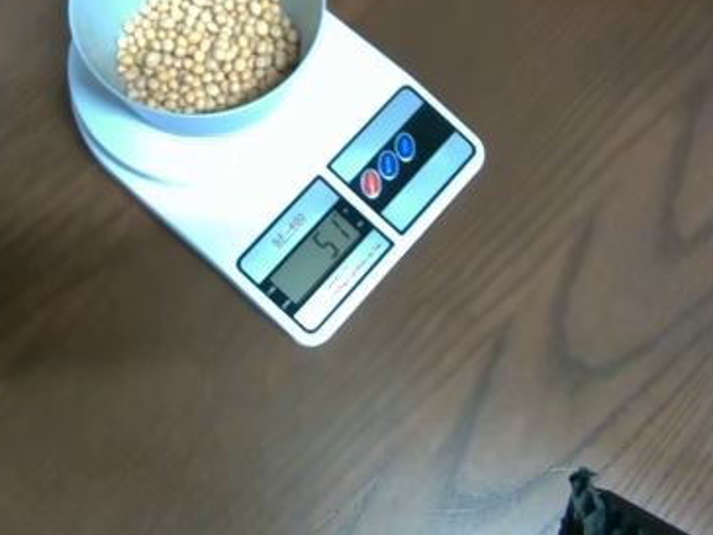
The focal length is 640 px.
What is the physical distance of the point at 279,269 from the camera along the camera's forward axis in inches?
13.10

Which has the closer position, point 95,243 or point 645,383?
point 95,243

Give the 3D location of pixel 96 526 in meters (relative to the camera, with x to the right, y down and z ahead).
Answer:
(-0.132, 0.132, 0.303)

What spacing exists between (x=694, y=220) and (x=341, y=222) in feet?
0.679

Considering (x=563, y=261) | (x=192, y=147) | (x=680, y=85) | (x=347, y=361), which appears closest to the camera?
(x=192, y=147)

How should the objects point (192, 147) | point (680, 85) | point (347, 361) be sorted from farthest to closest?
point (680, 85), point (347, 361), point (192, 147)

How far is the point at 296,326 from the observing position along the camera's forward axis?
33.0 cm

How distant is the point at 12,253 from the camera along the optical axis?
33.3 cm

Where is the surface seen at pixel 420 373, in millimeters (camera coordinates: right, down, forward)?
(33, 57, 349)

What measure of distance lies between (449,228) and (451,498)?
0.147 metres

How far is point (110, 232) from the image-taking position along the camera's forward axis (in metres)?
0.345

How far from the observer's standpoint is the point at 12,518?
11.72 inches

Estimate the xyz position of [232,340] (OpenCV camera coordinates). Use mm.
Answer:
(-68, 39, 339)

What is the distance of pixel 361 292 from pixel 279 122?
0.100m

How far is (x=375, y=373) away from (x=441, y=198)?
102 mm

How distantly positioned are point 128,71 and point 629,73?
0.298 metres

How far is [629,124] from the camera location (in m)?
0.408

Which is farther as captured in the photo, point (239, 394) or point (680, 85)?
point (680, 85)

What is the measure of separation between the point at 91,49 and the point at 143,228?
9.9cm

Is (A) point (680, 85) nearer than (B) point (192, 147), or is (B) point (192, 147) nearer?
(B) point (192, 147)

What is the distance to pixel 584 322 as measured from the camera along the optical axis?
370 millimetres

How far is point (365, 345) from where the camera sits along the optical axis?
1.143ft

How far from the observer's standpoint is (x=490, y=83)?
402 millimetres
